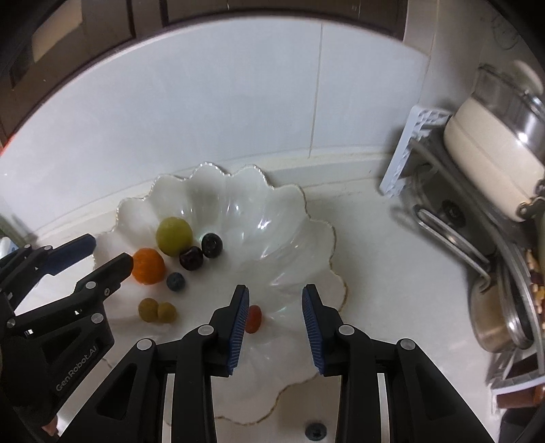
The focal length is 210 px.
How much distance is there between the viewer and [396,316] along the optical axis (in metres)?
0.213

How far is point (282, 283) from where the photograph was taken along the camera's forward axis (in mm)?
225

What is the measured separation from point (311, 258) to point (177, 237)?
15.3 centimetres

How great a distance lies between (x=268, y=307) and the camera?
8.49 inches

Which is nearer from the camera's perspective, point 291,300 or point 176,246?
point 291,300

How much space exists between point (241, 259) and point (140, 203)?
156 millimetres

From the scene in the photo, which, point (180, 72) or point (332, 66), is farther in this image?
point (332, 66)

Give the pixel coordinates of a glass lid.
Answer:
(499, 86)

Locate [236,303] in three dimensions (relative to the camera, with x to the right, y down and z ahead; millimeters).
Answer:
(-20, 34, 99)

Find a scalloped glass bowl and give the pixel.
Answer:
(290,218)

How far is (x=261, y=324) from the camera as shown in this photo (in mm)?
204

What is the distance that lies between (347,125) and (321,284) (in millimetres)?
227

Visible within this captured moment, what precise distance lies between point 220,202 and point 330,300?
0.598ft

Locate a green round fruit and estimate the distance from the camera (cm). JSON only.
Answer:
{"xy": [174, 236], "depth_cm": 22.7}

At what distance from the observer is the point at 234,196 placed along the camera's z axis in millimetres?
260

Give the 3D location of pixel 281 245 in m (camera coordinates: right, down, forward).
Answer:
(0.006, 0.012, 0.238)

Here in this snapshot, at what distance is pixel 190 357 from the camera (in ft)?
0.197

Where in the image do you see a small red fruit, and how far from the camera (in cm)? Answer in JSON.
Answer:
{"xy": [254, 319], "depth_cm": 19.8}

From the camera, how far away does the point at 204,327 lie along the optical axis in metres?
0.077

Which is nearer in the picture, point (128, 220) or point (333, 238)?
point (333, 238)

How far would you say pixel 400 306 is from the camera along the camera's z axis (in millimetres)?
219

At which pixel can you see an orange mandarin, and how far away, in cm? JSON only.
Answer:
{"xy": [148, 266], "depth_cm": 20.9}
